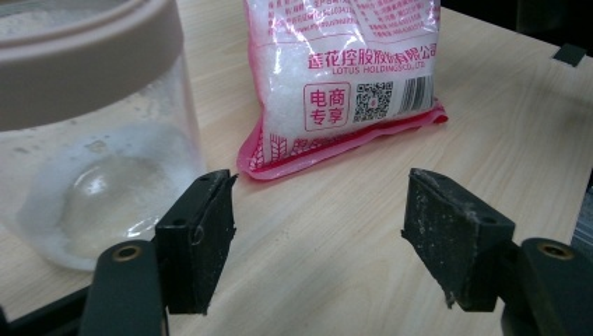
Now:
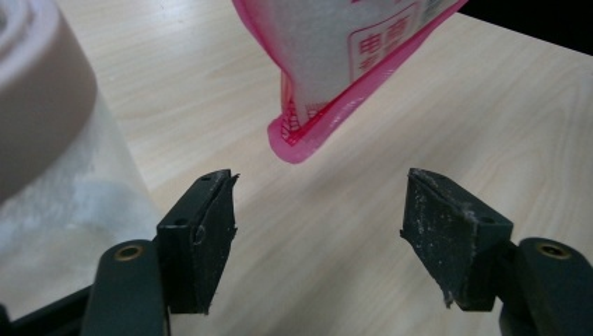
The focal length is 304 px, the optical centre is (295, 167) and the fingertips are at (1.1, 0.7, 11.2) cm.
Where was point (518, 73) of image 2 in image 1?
[487, 55]
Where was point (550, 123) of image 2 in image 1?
[510, 95]
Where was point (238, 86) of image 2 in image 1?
[239, 64]
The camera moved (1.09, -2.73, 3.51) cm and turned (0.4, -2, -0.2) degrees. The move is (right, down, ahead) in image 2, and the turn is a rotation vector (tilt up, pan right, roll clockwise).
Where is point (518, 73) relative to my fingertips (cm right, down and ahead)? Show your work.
In image 1: (487, 55)
Lens distortion: small
With the camera's turn undone = (487, 55) rotated by (-0.4, 2, 0.2) degrees = (502, 56)
Parallax in y = 56 - 73 = -17 px
Pixels from centre = 56 - 167 = -111 px
Depth = (focal length · move down - pixels from centre · move ahead) / parallax = (304 · (-2.73) - (-111) · 3.51) / (-17) = (-829.92 - (-389.61)) / (-17) = -440.31 / (-17) = 25.9 cm
Right of the camera ≈ 19.3 cm
Down from the camera ≈ -8.1 cm
From the fingertips = (right, down, depth) - fingertips = (19.3, -8.1, 25.9) - (1.1, 0.7, 11.2) = (18.2, -8.8, 14.7) cm
Between the fingers? no
